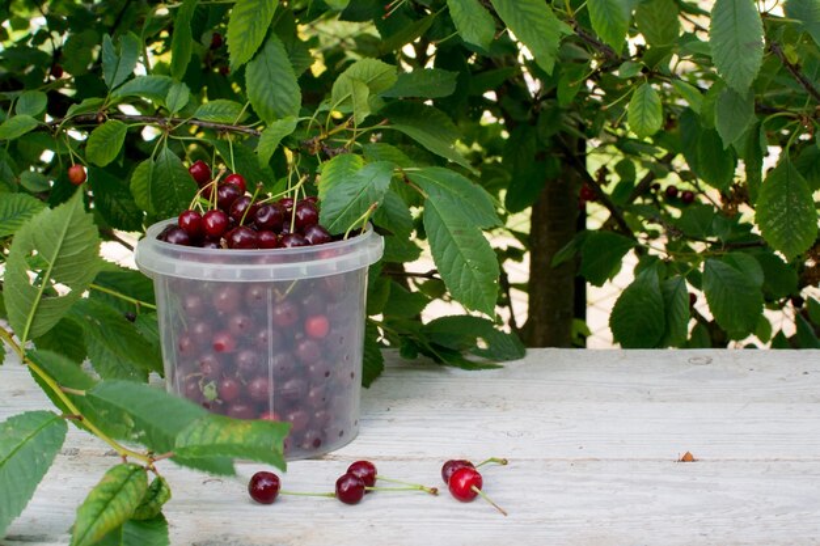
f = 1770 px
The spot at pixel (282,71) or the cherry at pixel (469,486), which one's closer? The cherry at pixel (469,486).
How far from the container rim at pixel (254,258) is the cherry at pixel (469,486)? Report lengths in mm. 186 millimeters.
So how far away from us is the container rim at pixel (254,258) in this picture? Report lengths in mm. 1053 millimeters.
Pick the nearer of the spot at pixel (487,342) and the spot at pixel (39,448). The spot at pixel (39,448).
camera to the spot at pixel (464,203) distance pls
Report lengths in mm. 1078 millimeters.
